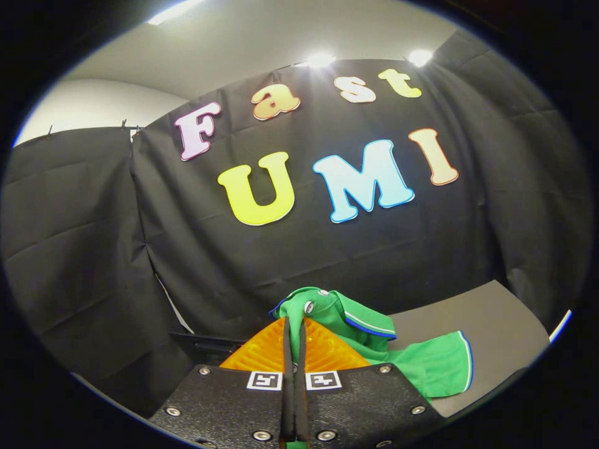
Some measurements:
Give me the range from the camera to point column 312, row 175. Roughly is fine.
0.81 metres.
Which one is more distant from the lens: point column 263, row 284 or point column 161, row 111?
Point column 161, row 111.
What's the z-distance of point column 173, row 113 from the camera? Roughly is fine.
0.83 metres.
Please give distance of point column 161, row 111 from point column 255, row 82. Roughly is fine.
1.35 metres.
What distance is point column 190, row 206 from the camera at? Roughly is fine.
0.82 metres.
